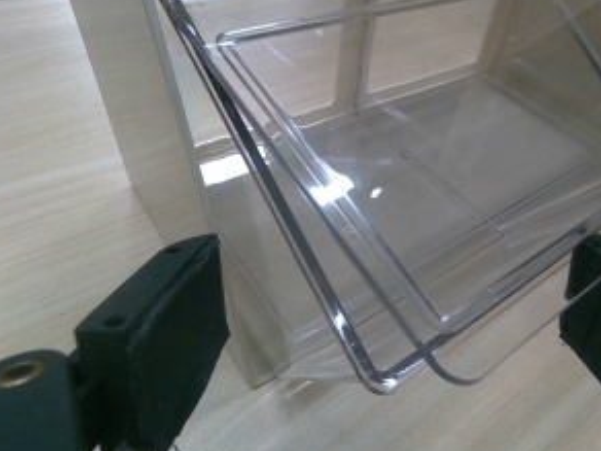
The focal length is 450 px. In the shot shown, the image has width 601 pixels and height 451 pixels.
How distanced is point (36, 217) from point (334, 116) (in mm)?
163

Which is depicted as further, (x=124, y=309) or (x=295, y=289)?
(x=295, y=289)

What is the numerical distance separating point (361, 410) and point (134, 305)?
10.9 cm

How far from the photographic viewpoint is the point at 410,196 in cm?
22.7

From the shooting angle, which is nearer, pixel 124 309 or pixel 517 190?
pixel 124 309

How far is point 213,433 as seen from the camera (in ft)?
0.49

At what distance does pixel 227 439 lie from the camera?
149mm

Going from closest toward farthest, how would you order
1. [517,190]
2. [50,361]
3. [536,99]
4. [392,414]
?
[50,361]
[392,414]
[517,190]
[536,99]

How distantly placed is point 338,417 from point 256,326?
4.3 cm

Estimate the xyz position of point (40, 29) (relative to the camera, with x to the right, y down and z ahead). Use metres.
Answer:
(-0.183, -0.138, 0.337)

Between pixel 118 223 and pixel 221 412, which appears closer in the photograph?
pixel 221 412

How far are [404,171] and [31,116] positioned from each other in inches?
8.26

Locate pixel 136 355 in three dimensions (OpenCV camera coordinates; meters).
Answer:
(-0.023, 0.018, 0.066)

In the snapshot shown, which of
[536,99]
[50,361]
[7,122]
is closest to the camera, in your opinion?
[50,361]

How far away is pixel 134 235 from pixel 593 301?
0.18m

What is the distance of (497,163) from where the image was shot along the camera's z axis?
0.25 meters

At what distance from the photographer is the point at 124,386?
0.218ft

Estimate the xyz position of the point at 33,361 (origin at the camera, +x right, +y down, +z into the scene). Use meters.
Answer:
(-0.037, 0.019, 0.065)

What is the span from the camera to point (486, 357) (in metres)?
0.16

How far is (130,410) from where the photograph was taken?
0.07m

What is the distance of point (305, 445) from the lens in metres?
0.15

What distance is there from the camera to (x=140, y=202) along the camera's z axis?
0.722 ft

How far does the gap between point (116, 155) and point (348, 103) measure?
13.4 centimetres
